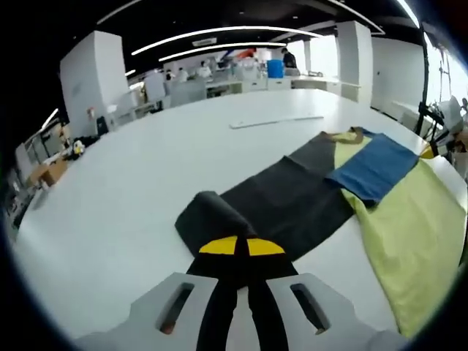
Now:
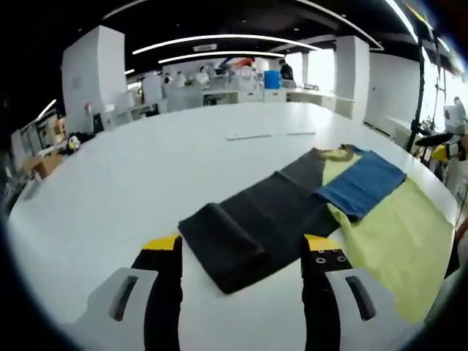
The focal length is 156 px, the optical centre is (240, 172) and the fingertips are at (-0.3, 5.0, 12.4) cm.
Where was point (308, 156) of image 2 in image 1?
[317, 139]
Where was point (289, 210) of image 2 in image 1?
[299, 197]
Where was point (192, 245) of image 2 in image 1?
[186, 239]
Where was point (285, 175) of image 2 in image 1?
[294, 159]
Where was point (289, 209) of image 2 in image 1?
[299, 196]
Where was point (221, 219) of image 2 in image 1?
[218, 209]
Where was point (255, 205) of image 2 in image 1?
[262, 192]
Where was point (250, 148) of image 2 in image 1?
[256, 135]
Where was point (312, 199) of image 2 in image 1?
[324, 184]
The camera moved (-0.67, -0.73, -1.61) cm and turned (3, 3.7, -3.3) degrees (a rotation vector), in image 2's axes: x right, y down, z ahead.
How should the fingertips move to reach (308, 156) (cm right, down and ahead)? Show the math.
In image 1: (317, 139)
Lens distortion: small
With the camera's turn undone = (317, 139) rotated by (-3, -3.7, 3.3) degrees = (306, 152)
Parallax in y = 152 - 156 = -4 px, too small to triangulate
Estimated depth ≈ 31.8 cm
Right of the camera ≈ 15.1 cm
Down from the camera ≈ -3.5 cm
Offset = (right, down, depth) - fingertips = (15.1, -3.5, 31.8) - (-0.3, 5.0, 12.4) = (15.4, -8.5, 19.4) cm
Is that point where the fingertips would close? no
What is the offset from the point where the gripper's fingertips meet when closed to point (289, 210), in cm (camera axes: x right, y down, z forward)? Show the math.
In image 1: (299, 197)
Lens distortion: small
With the camera's turn undone = (299, 197) rotated by (-3, -3.7, 3.3) degrees = (287, 208)
Parallax in x = 287 - 289 = -2 px, too small to triangulate
Estimated depth ≈ 19.7 cm
Right of the camera ≈ 6.6 cm
Down from the camera ≈ 5.1 cm
Offset = (right, down, depth) - fingertips = (6.6, 5.1, 19.7) - (-0.3, 5.0, 12.4) = (6.9, 0.1, 7.3) cm
Is that point where the fingertips would close? no
